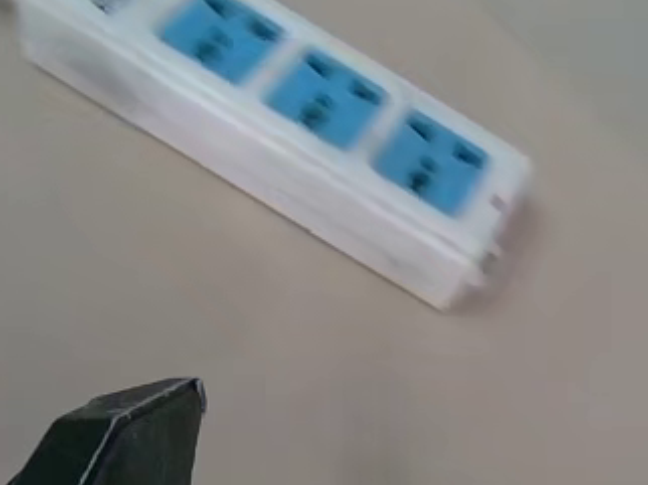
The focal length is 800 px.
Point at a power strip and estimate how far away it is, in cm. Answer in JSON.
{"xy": [164, 37], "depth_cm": 26.0}
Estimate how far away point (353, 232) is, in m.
0.28
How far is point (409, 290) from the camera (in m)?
0.29
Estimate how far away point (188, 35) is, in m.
0.26
